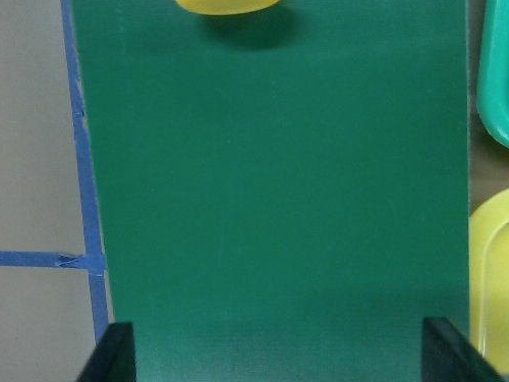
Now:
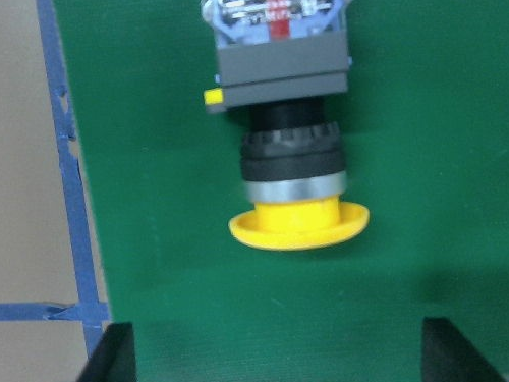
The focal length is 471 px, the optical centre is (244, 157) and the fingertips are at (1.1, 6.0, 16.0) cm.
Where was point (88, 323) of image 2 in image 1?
[92, 271]
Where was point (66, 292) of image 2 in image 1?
[76, 244]
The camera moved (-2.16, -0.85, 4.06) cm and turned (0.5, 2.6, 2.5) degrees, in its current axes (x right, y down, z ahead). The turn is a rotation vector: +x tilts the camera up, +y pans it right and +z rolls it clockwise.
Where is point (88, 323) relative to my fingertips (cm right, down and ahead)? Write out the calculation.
Same point in image 1: (92, 271)
Lens distortion: small
Without the rotation = (92, 271) rotated by (-0.5, -2.6, -2.5) degrees = (73, 284)
Disparity in y = 284 - 323 = -39 px
Pixels from centre = 284 - 157 = 127 px
Depth = (focal length × move down - pixels from centre × move ahead) / disparity = (471 × (-0.85) - 127 × 4.06) / (-39) = (-400.35 - 515.62) / (-39) = -915.97 / (-39) = 23.5 cm
Right of the camera = (x - centre x) × depth / focal length = (88 - 244) × 23.5 / 471 = -7.8 cm
Down from the camera = (y - centre y) × depth / focal length = (323 - 157) × 23.5 / 471 = 8.3 cm
From the fingertips = (right, down, depth) - fingertips = (-7.8, 8.3, 23.5) - (1.1, 6.0, 16.0) = (-8.9, 2.3, 7.5) cm
Is that point where the fingertips would close? no
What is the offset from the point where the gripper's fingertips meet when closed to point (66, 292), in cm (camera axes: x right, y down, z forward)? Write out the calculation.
Same point in image 1: (76, 244)
Lens distortion: small
Without the rotation = (76, 244) rotated by (-0.5, -2.6, -2.5) degrees = (55, 258)
Disparity in y = 258 - 292 = -34 px
Pixels from centre = 258 - 157 = 101 px
Depth = (focal length × move down - pixels from centre × move ahead) / disparity = (471 × (-0.85) - 101 × 4.06) / (-34) = (-400.35 - 410.06) / (-34) = -810.41 / (-34) = 23.8 cm
Right of the camera = (x - centre x) × depth / focal length = (66 - 244) × 23.8 / 471 = -9.0 cm
Down from the camera = (y - centre y) × depth / focal length = (292 - 157) × 23.8 / 471 = 6.8 cm
From the fingertips = (right, down, depth) - fingertips = (-9.0, 6.8, 23.8) - (1.1, 6.0, 16.0) = (-10.1, 0.8, 7.8) cm
Is that point where the fingertips would close? no
